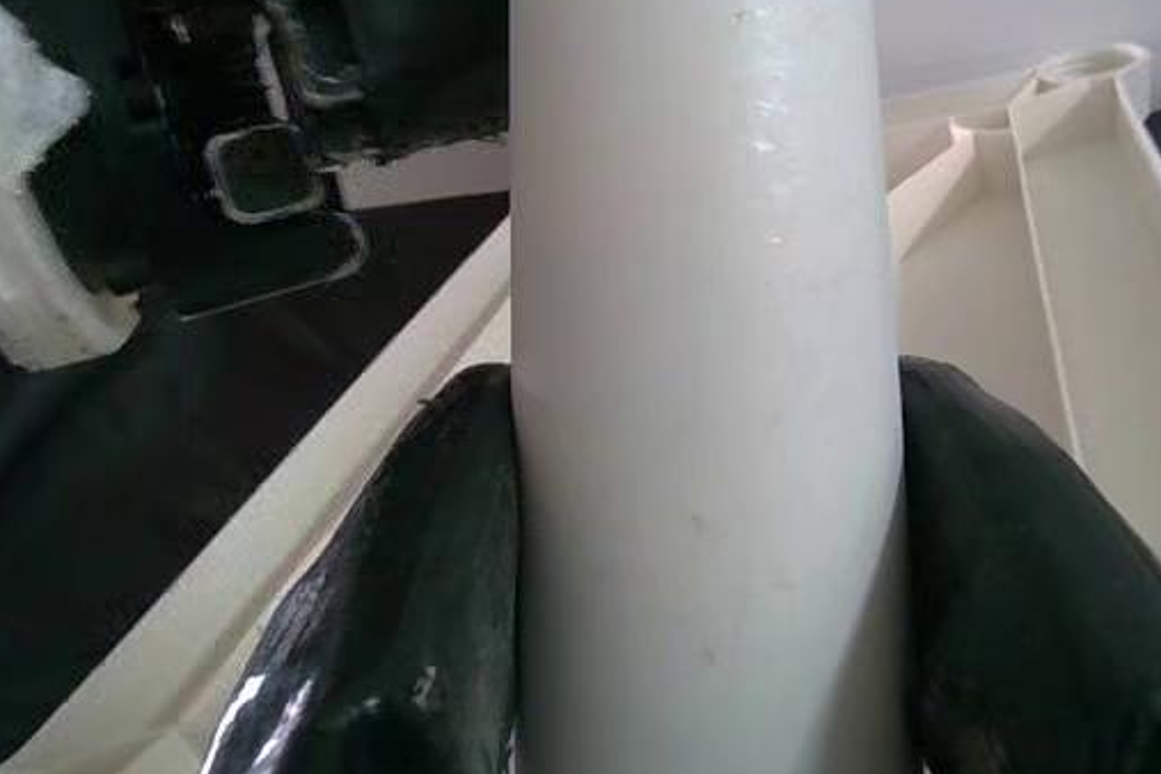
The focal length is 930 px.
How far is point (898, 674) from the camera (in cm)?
7.3
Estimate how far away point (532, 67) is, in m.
0.082
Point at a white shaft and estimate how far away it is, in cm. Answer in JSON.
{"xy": [713, 743], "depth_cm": 6.9}
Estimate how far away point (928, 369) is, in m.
0.083
